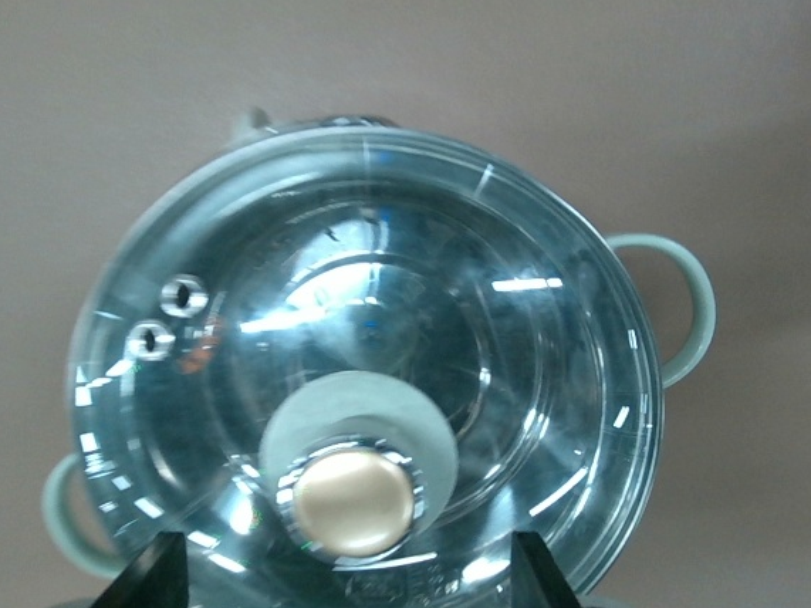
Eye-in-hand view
gripper-frame offset to the lid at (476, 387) (centimeters) ... right: 5.6, up: 2.7 and forward: 11.4
